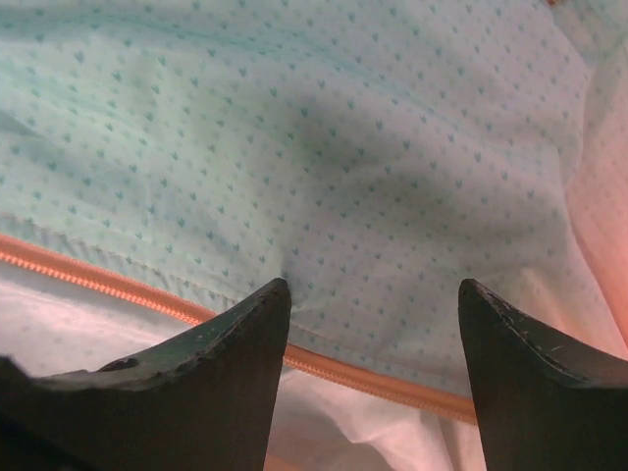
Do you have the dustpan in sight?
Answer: No
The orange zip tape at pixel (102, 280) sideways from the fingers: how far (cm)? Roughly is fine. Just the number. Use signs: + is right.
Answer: -8
